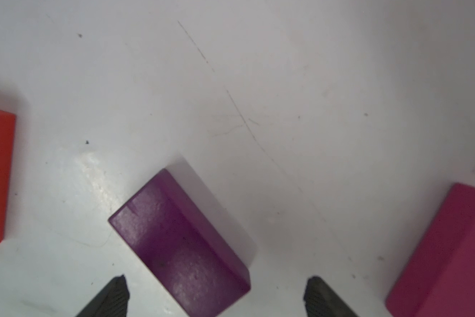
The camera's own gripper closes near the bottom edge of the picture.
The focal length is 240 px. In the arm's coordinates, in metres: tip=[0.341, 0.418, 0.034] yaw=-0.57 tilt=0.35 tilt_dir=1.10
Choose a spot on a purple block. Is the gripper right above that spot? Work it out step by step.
Purple block: pixel (176, 244)
Where the gripper would land: (216, 288)
Error right in the image ≈ -0.016 m
Error up in the image ≈ 0.017 m
Image right, in the arm's axes = (cos(yaw), sin(yaw)) = (cos(-0.57), sin(-0.57)) = (0.842, -0.540)
Image up, in the arm's axes = (-sin(yaw), cos(yaw)) = (0.540, 0.842)
Move = error right * image right + error up * image up = -0.016 * (0.842, -0.540) + 0.017 * (0.540, 0.842) = (-0.004, 0.023) m
Goal = tip + move = (0.341, 0.418) + (-0.004, 0.023) = (0.337, 0.441) m
Length of the move = sqrt((-0.004)^2 + 0.023^2) = 0.023 m
Lined up (within 0.02 m)? 0.023 >= 0.02, so no
